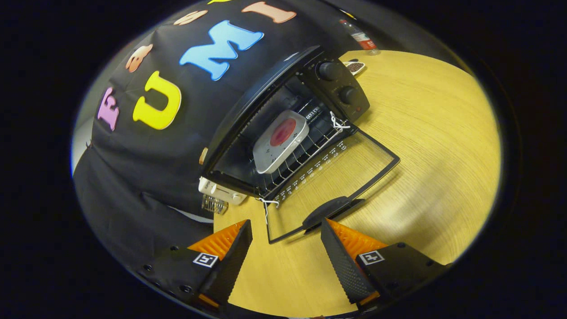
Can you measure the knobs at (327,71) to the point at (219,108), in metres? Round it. 0.55 m
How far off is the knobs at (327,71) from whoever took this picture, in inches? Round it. 7 in
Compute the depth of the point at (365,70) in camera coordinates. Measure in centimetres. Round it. 36 cm
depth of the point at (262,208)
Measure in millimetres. 348 mm
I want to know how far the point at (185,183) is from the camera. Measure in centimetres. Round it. 71 cm
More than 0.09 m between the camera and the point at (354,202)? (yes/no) yes
